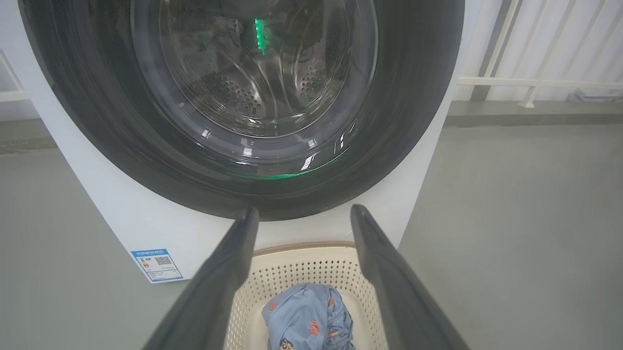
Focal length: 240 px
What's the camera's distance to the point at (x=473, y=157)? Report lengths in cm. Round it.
That's 104 cm.
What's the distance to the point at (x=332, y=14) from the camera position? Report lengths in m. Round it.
Its depth is about 0.31 m.
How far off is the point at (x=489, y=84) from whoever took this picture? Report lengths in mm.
About 1377 mm from the camera.
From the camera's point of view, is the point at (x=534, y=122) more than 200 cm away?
No.
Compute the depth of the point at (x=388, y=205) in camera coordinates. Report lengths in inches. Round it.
Somewhere near 20 in.
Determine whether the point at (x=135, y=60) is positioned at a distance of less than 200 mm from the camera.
No.
